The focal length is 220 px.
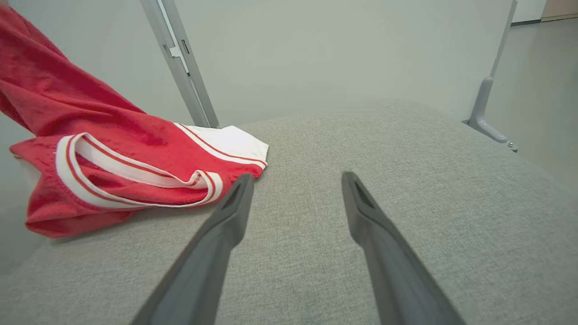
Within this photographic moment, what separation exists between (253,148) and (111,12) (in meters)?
0.575

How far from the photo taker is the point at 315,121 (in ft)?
1.277

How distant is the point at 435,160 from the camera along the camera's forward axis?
0.836 feet

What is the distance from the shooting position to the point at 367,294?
155 mm

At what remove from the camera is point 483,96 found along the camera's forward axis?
2.519ft

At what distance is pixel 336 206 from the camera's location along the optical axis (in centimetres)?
21.8

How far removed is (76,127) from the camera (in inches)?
9.38

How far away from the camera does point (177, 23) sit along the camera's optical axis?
0.571m

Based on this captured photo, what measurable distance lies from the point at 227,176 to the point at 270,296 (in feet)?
0.422

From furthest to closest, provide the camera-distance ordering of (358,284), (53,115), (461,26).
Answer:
(461,26) > (53,115) > (358,284)

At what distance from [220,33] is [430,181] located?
24.22 inches

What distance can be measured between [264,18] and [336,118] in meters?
0.396

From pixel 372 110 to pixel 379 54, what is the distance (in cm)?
38.2

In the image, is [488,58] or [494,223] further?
[488,58]

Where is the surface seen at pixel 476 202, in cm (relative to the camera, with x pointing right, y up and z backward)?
(17.3, -3.8, -20.2)

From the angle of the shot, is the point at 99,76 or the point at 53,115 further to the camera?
the point at 99,76

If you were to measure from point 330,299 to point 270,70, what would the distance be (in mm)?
634

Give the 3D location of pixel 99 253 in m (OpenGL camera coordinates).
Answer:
(-0.186, -0.090, -0.213)

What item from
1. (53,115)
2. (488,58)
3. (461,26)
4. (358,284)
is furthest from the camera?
(488,58)

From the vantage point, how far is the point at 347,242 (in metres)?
0.187

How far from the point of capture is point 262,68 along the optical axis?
2.165ft

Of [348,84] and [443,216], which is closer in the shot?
[443,216]

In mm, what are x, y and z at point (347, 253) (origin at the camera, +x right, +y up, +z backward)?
(47, -74, -180)
